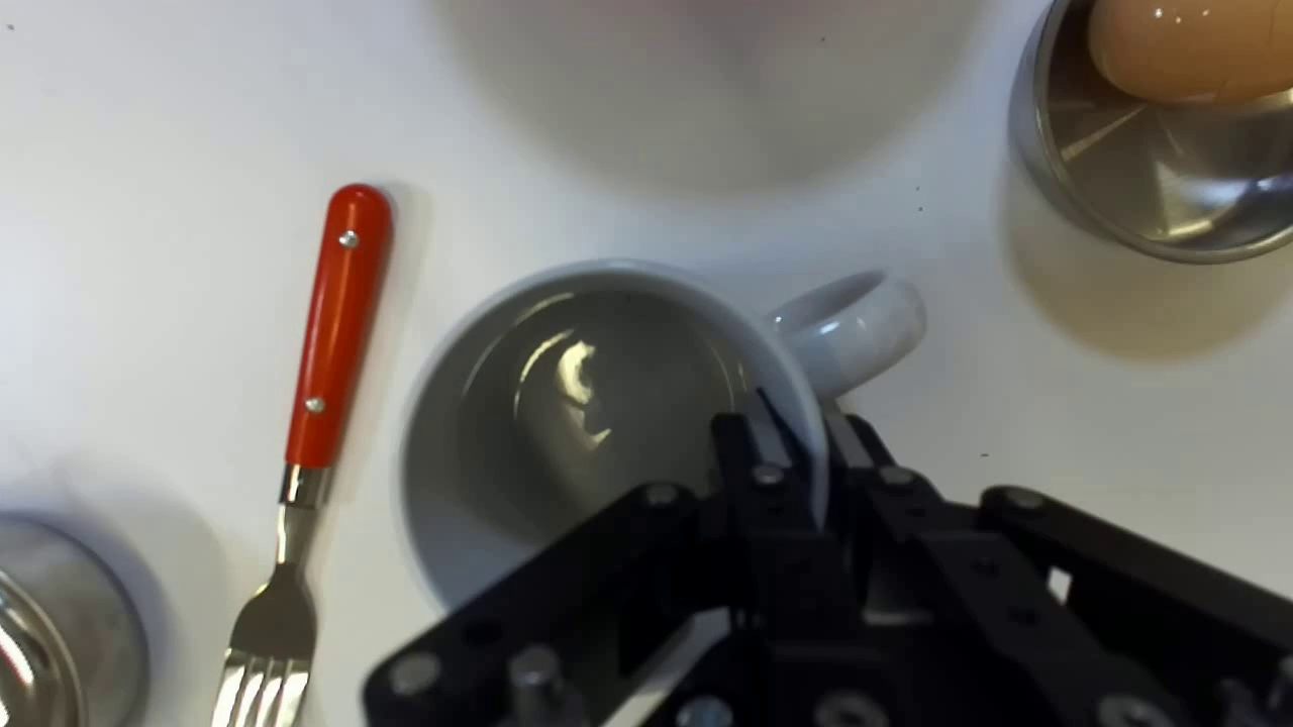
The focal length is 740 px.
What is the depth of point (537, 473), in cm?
20.5
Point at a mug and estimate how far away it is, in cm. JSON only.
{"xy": [581, 380], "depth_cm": 20.7}
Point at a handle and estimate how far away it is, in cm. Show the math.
Location: (357, 225)
Edge pixels: (316, 467), (365, 186)
Apparent span = sqrt((365 - 316)^2 + (467 - 186)^2) = 285 px
Physical span ≈ 8.9 cm
Distance from the camera = focal length * physical span / apparent span = 740 * 8.9 / 285 = 23.1 cm
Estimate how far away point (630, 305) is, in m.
0.201
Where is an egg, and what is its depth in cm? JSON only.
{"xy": [1183, 52], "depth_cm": 18.6}
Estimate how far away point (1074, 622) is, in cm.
8.9
